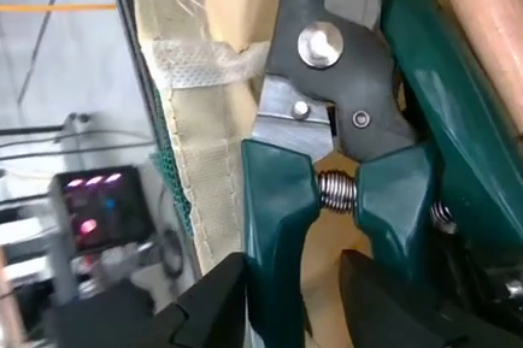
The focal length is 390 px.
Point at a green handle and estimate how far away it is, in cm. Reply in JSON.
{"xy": [397, 178], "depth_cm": 9.0}
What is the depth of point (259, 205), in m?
0.096
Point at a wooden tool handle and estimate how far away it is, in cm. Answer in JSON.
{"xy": [522, 52], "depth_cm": 7.8}
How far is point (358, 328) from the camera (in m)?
0.092
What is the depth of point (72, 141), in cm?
298.7
